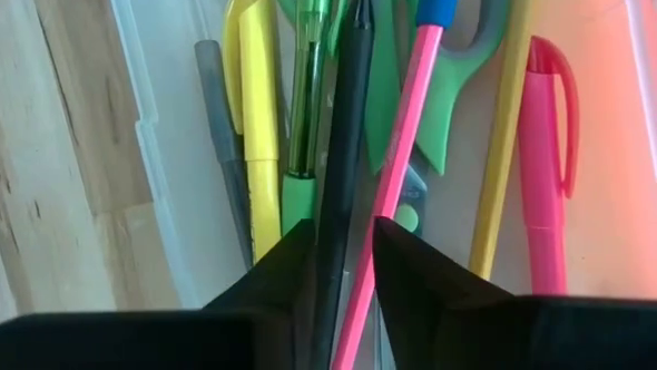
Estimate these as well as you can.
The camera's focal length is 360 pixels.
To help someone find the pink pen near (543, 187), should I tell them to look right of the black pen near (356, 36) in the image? yes
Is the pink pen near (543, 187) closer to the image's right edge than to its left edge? yes
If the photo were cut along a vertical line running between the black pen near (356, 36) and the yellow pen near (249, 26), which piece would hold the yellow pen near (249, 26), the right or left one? left
